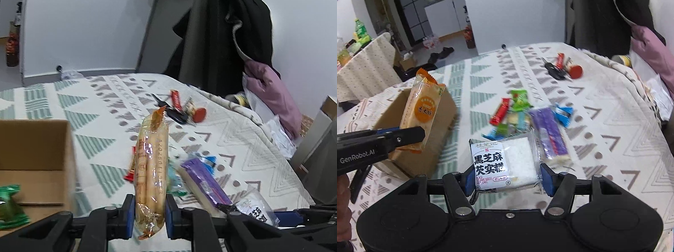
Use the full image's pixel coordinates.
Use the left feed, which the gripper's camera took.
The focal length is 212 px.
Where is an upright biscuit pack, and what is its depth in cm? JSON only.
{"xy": [151, 169], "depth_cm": 15.2}
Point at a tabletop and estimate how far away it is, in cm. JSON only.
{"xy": [101, 107], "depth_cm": 48.2}
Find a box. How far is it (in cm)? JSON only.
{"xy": [10, 164], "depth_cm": 28.7}
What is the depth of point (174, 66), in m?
0.820
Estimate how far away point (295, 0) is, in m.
0.594
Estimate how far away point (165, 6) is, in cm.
129.2
